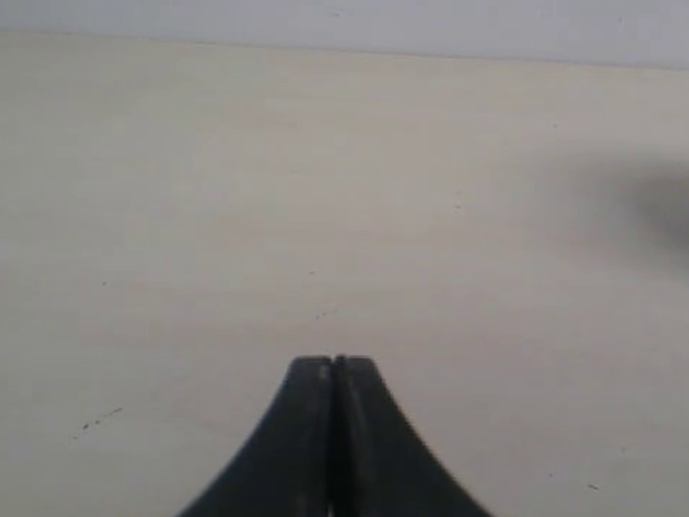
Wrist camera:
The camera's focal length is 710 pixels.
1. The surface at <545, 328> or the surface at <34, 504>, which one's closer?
surface at <34, 504>
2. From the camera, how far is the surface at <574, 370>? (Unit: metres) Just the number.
0.361
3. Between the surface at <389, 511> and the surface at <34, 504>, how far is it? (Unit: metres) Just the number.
0.262
